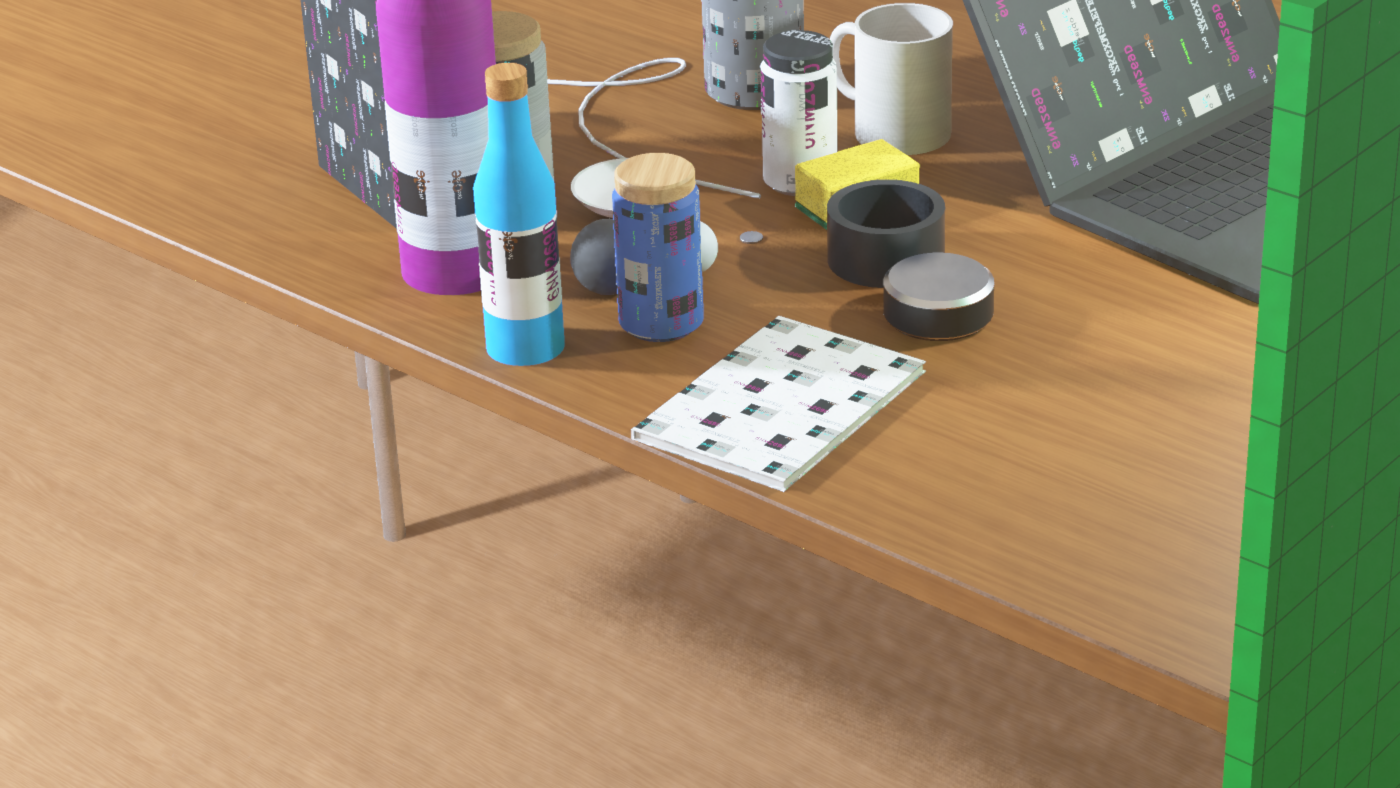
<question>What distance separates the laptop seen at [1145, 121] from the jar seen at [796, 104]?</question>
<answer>1.0 ft</answer>
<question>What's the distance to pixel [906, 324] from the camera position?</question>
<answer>7.4 ft</answer>
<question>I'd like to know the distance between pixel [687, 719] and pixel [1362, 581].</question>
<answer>5.1 ft</answer>
